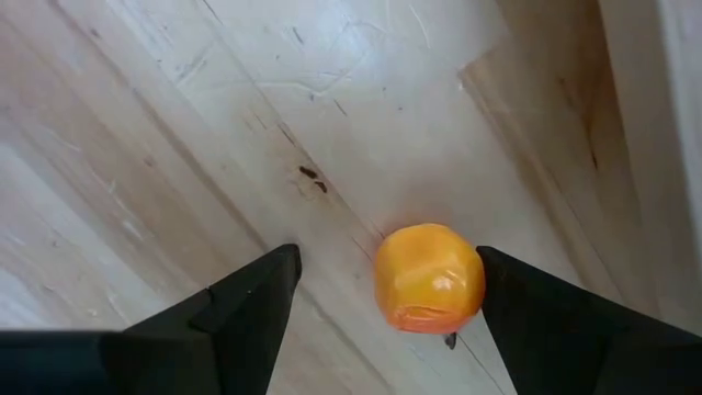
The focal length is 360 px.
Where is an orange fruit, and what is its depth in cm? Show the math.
Location: (430, 274)
Opposite edges: (375, 278), (484, 278)
Apparent span = 484 − 375 = 109 px
True span ≈ 2.8 cm
Distance = focal length × true span ÷ apparent span = 360 × 2.8 ÷ 109 = 9.2 cm
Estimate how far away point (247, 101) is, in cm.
9.5
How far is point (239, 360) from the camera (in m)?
0.07
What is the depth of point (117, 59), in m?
0.09
